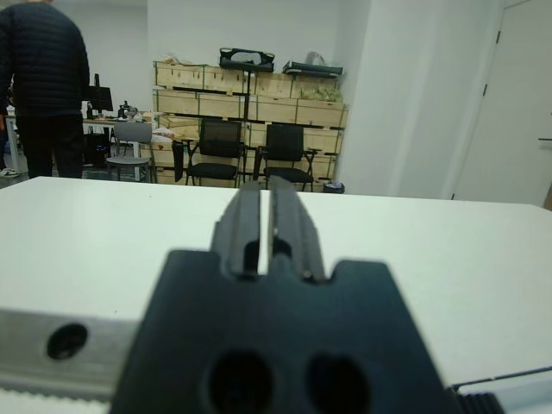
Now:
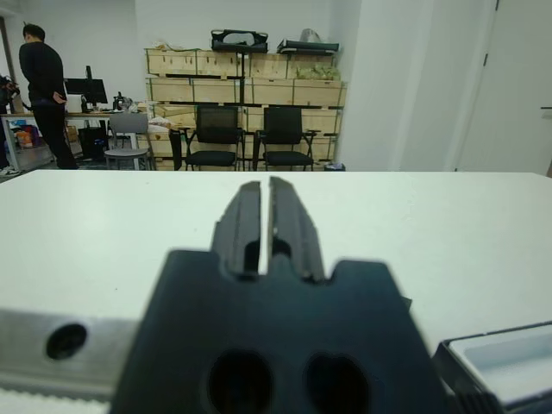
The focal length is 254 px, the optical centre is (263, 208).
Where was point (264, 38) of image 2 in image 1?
[270, 58]
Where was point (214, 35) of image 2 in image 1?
[222, 53]
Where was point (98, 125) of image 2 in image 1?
[102, 132]
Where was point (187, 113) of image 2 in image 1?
[191, 125]
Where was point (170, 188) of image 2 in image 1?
[171, 202]
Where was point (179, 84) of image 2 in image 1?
[186, 97]
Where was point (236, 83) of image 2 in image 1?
[241, 99]
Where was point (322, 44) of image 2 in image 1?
[326, 67]
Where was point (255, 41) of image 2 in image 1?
[262, 61]
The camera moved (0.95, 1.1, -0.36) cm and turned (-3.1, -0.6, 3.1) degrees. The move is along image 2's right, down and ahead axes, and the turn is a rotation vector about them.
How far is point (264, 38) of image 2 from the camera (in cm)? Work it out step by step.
Match in image 1: (270, 58)
Lens distortion: small
With the camera's turn undone = (270, 58) rotated by (3.1, 0.6, -3.1) degrees = (264, 39)
Disparity in y = 39 - 38 = 1 px, too small to triangulate
Depth ≈ 264.8 cm
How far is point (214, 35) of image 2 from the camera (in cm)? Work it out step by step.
Match in image 1: (222, 53)
Lens distortion: small
With the camera's turn undone = (222, 53) rotated by (3.1, 0.6, -3.1) degrees = (214, 36)
Disparity in y = 36 - 35 = 1 px, too small to triangulate
Depth ≈ 263.6 cm
